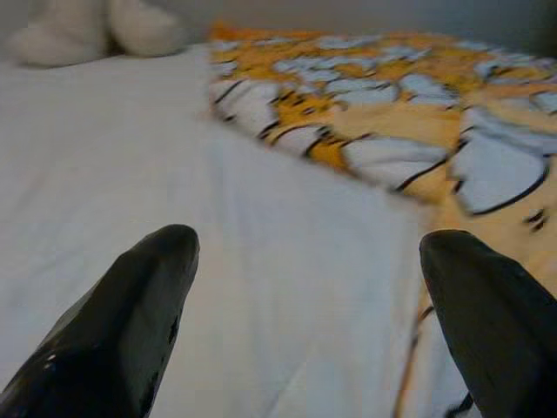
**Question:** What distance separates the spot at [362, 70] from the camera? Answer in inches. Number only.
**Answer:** 33.0

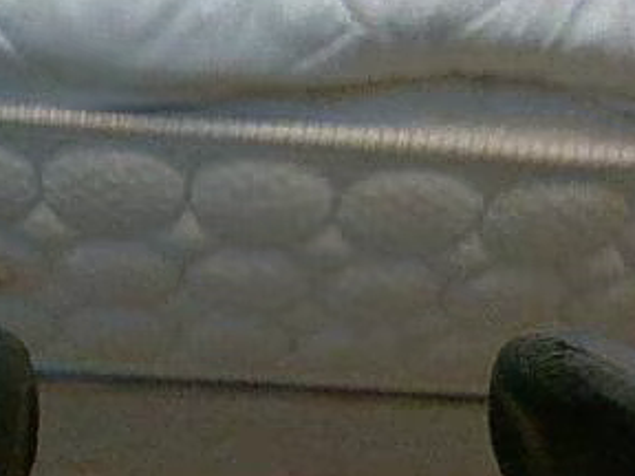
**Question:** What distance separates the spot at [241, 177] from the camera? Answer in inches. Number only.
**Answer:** 16.4

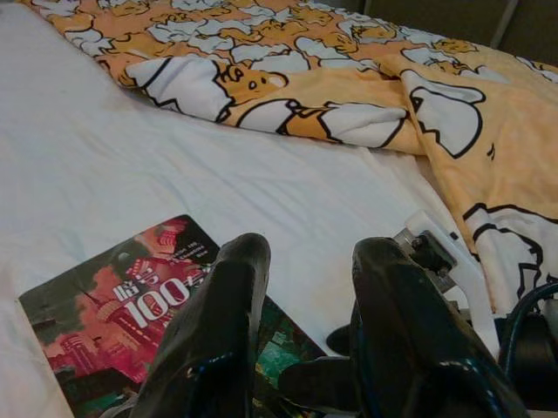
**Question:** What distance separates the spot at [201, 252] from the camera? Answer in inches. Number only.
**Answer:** 12.0

